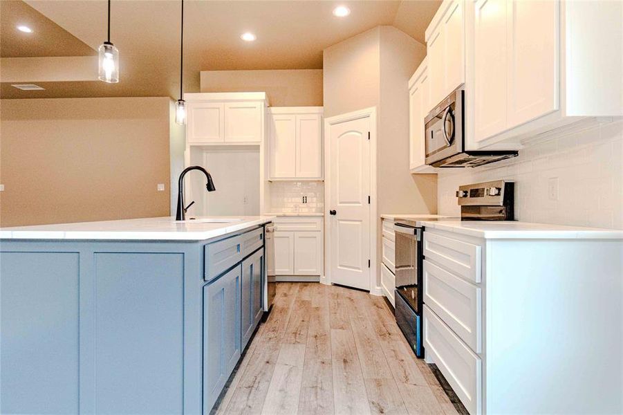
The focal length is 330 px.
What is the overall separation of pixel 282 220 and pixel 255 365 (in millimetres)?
2487

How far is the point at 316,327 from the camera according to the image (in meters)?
2.71

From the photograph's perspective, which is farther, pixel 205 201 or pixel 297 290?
pixel 205 201

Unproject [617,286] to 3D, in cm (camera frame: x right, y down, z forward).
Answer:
(119, 31, 129)

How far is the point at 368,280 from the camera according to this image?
3.81m

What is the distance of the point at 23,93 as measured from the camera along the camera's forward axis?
583 cm

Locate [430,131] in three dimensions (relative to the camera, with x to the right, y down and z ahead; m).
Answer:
(1.01, -0.65, 2.83)

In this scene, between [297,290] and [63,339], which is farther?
[297,290]

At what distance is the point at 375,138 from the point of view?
12.3 ft

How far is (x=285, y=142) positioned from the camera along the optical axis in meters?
4.57

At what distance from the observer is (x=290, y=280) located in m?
4.46

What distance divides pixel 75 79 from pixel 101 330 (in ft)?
16.9

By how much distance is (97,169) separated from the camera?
636 cm

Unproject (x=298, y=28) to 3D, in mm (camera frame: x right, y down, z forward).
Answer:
(-150, -2048, 3785)

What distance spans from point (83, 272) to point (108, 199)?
5.84 metres

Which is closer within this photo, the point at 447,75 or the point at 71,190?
the point at 447,75

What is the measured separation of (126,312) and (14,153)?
712cm

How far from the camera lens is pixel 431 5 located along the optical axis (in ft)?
10.5

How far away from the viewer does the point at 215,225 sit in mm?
1831

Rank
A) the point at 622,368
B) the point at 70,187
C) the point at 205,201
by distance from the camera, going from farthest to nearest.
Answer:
1. the point at 70,187
2. the point at 205,201
3. the point at 622,368

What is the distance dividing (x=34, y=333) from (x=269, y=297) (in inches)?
74.0

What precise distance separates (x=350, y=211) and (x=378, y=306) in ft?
3.87

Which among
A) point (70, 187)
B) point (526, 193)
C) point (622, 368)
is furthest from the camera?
point (70, 187)
